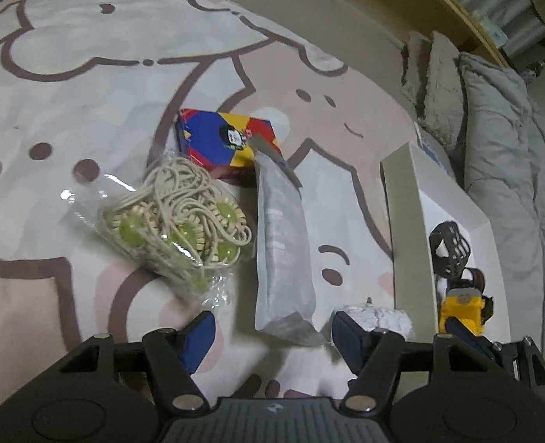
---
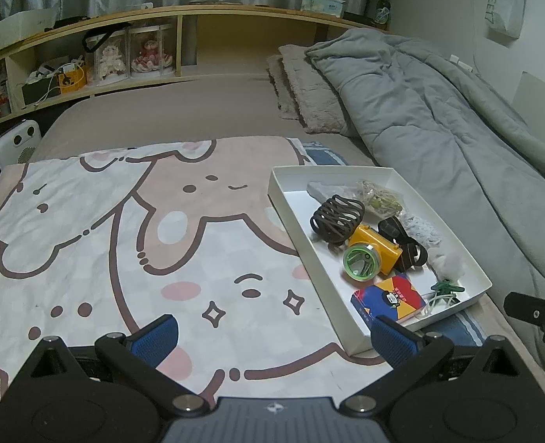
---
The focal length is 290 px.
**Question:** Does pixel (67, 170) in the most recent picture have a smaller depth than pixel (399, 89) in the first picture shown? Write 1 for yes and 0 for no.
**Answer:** 1

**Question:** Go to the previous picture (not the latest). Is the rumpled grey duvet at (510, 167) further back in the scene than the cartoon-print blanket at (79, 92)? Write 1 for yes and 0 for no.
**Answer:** 1

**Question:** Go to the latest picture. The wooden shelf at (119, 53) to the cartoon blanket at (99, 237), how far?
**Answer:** Around 91.5 cm.

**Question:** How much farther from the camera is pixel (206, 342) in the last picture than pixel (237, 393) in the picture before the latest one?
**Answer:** 13.4 cm.

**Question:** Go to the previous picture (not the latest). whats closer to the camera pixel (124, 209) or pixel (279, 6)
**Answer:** Pixel (124, 209).

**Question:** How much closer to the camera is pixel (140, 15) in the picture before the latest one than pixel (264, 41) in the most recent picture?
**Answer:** 89.8 cm.

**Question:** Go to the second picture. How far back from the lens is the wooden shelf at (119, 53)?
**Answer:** Around 88.5 cm.

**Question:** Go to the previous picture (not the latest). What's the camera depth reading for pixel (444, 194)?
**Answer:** Around 40.1 cm.

